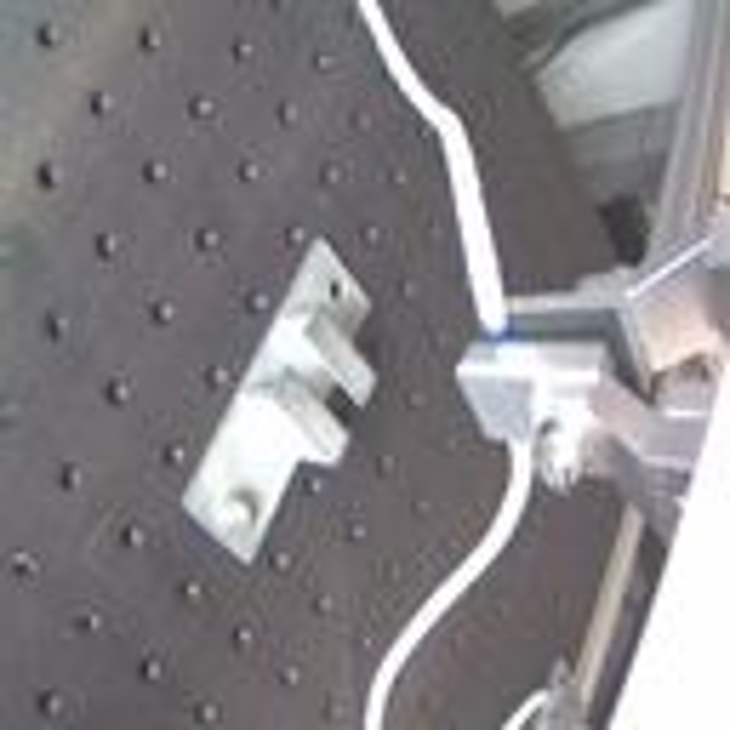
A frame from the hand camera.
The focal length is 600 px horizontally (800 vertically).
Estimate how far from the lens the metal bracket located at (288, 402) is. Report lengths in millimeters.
~184 mm.
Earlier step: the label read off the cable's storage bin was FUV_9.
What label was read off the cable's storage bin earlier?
The label read off the storage bin was FUV_9.
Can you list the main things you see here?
Dark perforated board, metal bracket, white cable, gripper
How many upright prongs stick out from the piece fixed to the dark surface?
Two
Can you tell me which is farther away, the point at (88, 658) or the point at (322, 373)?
The point at (322, 373).
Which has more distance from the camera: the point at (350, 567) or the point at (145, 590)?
The point at (350, 567).
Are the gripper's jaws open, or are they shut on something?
Closed, holding a white cable
